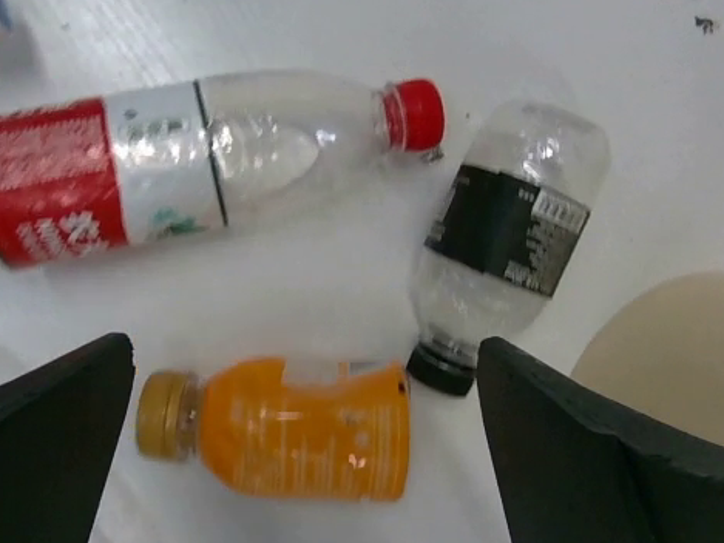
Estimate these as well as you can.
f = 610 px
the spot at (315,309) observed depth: 30.2cm
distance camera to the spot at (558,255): 26.3cm
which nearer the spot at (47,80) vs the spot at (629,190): the spot at (47,80)
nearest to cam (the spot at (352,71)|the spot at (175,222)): the spot at (175,222)
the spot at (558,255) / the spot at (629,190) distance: 10.2cm
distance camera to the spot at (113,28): 27.5cm
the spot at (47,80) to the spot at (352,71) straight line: 14.4cm
